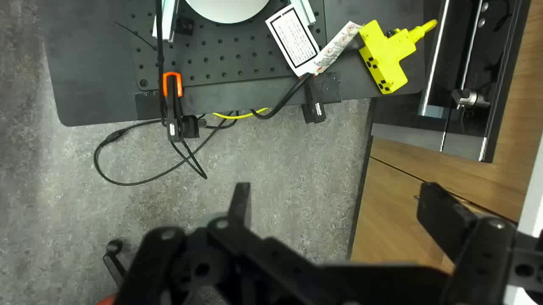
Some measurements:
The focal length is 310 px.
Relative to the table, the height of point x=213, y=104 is 0.0 cm.
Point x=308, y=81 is 2.8 cm above the table.
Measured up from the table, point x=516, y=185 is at 1.6 cm.
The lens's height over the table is 51.8 cm.
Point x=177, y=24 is 2.7 cm above the table.
